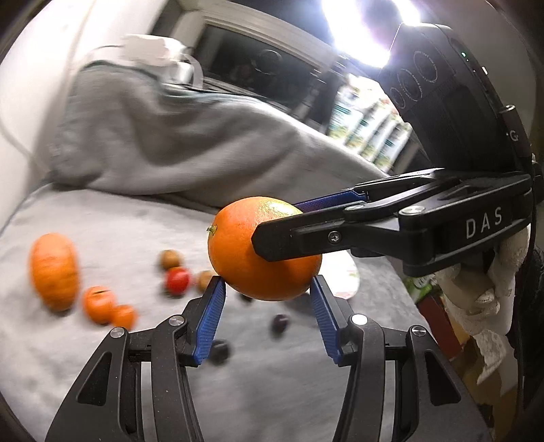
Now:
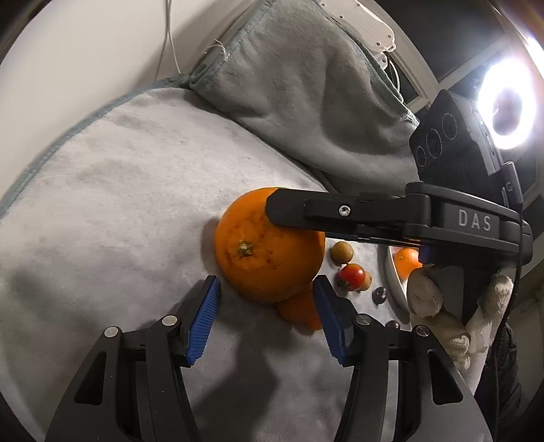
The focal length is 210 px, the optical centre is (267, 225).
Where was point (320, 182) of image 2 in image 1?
[170, 203]
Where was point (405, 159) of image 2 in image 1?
[238, 138]
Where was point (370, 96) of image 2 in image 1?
[156, 112]
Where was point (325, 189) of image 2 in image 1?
[175, 207]
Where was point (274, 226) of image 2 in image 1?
moved
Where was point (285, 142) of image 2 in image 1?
[121, 186]
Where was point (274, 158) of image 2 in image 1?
[115, 203]
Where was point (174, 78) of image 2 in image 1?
[46, 176]
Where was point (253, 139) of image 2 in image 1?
[100, 196]
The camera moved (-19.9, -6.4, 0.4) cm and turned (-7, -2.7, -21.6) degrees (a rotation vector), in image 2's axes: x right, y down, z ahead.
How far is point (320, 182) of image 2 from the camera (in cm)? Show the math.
In image 1: (170, 203)
Lens distortion: too large to triangulate
Depth ≈ 31.9 cm
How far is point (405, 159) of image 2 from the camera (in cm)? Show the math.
In image 1: (238, 138)
Lens distortion: too large to triangulate
Depth ≈ 27.9 cm
